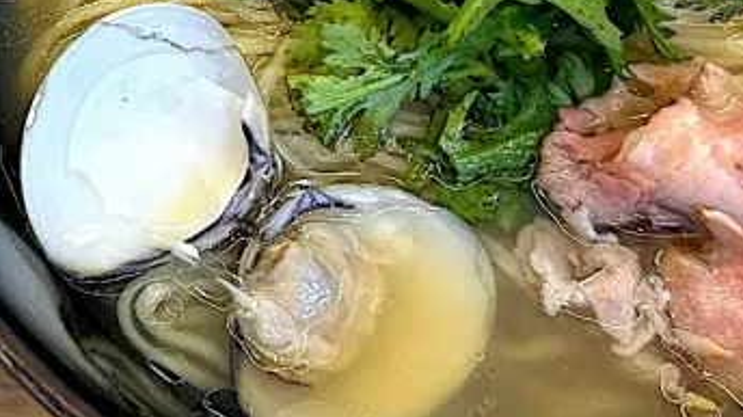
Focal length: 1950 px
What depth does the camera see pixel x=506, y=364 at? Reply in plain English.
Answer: In camera coordinates, pixel x=506, y=364 has a depth of 31.5 centimeters.
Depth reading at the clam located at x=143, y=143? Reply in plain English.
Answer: Relative to the camera, the clam located at x=143, y=143 sits at a depth of 31.0 centimeters.
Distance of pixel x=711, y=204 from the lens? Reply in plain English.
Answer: The distance between the lens and pixel x=711, y=204 is 31.1 centimeters.
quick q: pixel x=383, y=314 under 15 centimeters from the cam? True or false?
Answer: false
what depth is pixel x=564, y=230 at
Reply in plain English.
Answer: The depth of pixel x=564, y=230 is 32.4 centimeters.
